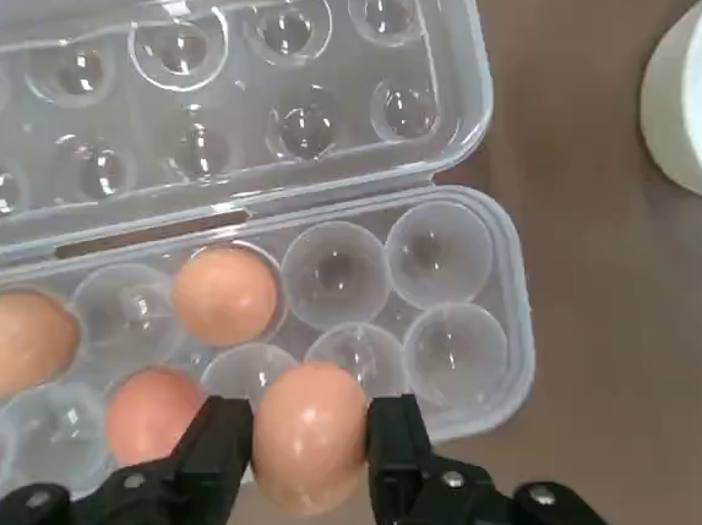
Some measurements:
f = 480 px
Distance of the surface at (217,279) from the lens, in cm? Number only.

19.0

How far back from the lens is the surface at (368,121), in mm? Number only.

214

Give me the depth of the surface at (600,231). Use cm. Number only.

24.5

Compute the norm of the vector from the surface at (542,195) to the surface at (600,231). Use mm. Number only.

38

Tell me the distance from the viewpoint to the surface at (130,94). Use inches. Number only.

8.2

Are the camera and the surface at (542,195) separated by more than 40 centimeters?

No

